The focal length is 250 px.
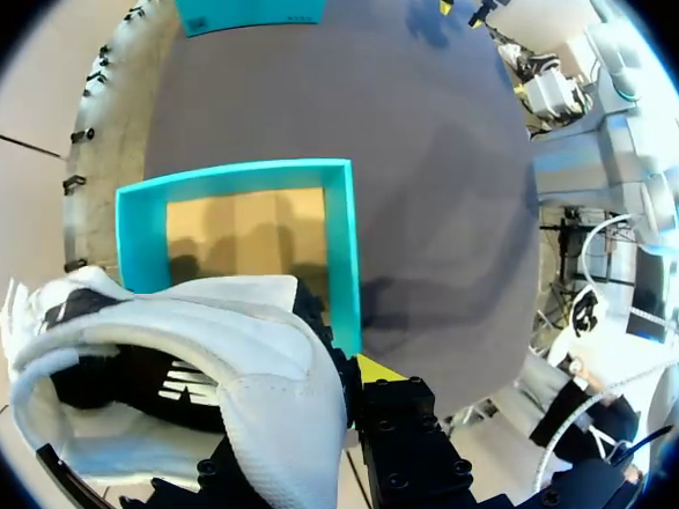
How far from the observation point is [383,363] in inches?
18.10

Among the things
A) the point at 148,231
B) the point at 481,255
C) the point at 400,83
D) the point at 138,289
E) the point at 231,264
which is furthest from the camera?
the point at 481,255

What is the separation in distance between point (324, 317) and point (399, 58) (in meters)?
0.588

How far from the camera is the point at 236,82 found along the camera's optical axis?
0.348 meters

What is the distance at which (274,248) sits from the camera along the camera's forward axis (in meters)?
0.387

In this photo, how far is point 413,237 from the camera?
452 millimetres

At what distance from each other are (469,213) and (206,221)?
51.9 cm

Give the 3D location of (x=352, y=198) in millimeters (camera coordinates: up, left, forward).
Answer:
(64, -15, 275)

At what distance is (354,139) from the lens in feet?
1.345

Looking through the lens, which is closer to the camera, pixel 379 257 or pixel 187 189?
pixel 187 189

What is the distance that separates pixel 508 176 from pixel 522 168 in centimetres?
9.0

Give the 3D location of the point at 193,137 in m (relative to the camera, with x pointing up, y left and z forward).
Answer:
(0.211, 0.257, 0.341)

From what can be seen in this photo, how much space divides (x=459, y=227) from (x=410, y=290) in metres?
0.178

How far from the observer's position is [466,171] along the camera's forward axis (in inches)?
18.64

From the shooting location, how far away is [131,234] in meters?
0.234

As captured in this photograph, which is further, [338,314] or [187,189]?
[338,314]

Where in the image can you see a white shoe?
(189, 339)

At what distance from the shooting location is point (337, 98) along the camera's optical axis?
0.396 metres
